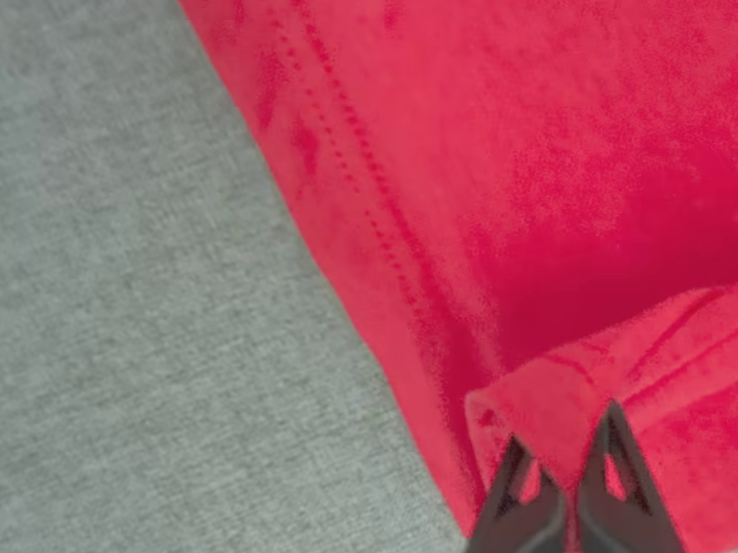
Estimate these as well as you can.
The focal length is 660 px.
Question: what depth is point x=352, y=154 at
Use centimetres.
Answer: About 12 cm

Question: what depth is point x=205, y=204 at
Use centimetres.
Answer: About 12 cm

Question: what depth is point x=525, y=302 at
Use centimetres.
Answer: About 12 cm

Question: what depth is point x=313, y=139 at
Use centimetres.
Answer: About 12 cm

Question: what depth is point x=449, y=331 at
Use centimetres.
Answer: About 12 cm

